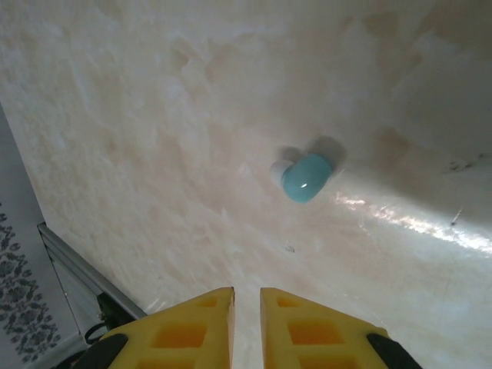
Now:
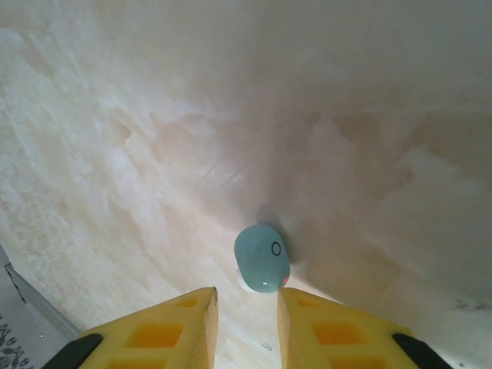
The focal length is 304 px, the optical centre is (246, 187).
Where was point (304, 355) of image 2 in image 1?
on the gripper
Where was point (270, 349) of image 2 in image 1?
[293, 251]
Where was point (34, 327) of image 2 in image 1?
[59, 287]
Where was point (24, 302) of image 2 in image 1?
[52, 261]
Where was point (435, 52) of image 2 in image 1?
out of view
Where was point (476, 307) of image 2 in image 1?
[465, 166]
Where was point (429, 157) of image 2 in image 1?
[434, 40]
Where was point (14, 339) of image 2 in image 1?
[41, 295]
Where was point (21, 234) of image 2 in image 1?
[62, 186]
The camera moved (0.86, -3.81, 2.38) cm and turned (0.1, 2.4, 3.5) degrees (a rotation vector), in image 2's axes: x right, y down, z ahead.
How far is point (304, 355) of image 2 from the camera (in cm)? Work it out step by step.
Same point in image 1: it moves with the camera, so can't triangulate
Depth ≈ 5.7 cm
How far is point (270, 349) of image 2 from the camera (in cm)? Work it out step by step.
Same point in image 1: (293, 251)
Lens distortion: small
Corrected for the turn = (293, 251) rotated by (-0.1, -2.4, -3.5) degrees = (284, 249)
Shift in y = 249 - 349 = -100 px
Pixels from centre = 249 - 187 = 62 px
Depth = (focal length * move down - pixels from centre * move ahead) / shift = (304 * (-3.81) - 62 * 2.38) / (-100) = (-1158.24 - 147.56) / (-100) = -1305.8 / (-100) = 13.1 cm
